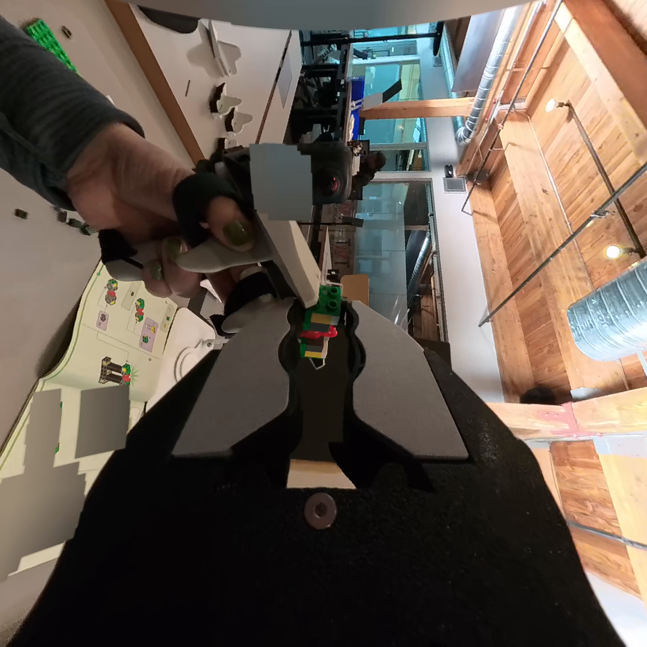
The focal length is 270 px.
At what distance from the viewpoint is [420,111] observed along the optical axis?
448.5 centimetres

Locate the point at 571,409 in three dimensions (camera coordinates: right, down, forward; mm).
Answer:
(2128, 735, 2327)

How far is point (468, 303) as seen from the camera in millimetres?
4313

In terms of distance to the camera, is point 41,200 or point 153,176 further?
point 41,200

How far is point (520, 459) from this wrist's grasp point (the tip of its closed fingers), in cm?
10.1

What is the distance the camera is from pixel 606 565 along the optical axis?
8.305ft

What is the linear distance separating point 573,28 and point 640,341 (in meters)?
3.419

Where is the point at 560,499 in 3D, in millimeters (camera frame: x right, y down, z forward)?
(2727, 2022, 3118)

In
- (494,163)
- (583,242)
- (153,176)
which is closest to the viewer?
(153,176)

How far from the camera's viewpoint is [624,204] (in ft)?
8.295

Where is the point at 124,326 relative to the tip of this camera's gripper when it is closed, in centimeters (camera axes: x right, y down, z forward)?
(-31.1, 1.5, 28.1)

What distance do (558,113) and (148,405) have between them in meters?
5.260

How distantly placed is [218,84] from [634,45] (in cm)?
408.6

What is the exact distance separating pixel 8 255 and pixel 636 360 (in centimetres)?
372.5

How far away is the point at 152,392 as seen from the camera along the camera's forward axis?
18.58 inches

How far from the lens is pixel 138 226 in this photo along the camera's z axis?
17.0 cm

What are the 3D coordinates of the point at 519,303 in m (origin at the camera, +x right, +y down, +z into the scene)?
(2.945, -0.301, 4.072)

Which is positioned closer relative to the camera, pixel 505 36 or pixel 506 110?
pixel 505 36

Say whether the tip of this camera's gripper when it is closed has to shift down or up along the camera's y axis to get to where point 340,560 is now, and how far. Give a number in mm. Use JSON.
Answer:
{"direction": "down", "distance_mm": 48}

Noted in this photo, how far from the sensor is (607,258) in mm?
2698

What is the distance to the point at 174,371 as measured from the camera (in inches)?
21.39

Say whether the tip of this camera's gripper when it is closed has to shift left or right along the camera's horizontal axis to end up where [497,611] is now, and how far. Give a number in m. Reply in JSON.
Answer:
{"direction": "right", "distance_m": 0.025}

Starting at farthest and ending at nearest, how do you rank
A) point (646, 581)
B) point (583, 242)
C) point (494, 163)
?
point (494, 163)
point (583, 242)
point (646, 581)

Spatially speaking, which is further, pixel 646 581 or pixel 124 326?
pixel 646 581

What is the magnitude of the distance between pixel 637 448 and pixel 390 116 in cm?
529.4

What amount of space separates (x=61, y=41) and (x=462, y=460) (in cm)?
56.2

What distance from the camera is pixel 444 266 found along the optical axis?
465.4 centimetres
